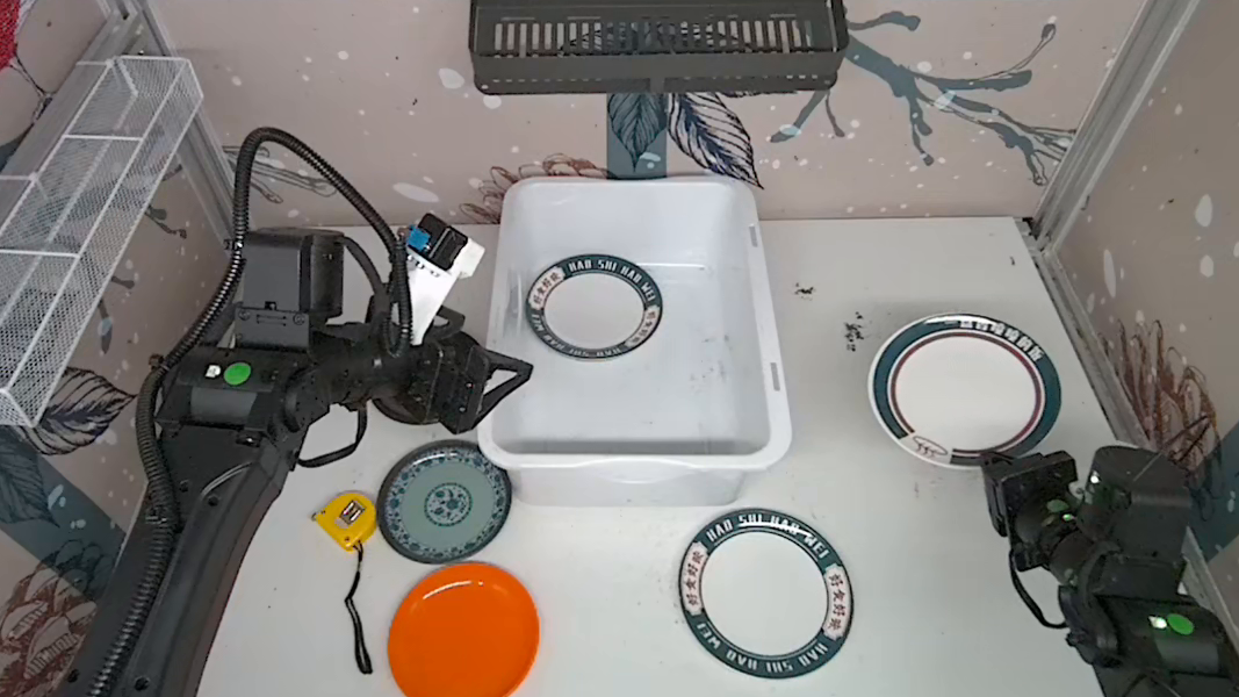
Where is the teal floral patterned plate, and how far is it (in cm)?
(440, 503), 95.8 cm
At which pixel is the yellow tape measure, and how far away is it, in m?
(353, 517), 0.928 m
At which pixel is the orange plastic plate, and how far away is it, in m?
(462, 639), 0.848 m
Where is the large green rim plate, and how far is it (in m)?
(766, 594), 0.895 m
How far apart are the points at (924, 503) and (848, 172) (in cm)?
48.8
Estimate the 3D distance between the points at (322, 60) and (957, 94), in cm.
82.6
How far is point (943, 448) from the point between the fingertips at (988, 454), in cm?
4.1
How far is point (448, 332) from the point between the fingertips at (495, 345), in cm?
5.0
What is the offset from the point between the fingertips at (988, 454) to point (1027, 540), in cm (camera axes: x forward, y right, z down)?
-11.2, -1.9, 5.2
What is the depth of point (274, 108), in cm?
112.4
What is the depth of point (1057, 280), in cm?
123.5
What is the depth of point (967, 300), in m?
1.153
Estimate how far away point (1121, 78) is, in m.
1.057
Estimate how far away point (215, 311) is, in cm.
54.8
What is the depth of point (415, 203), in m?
1.236
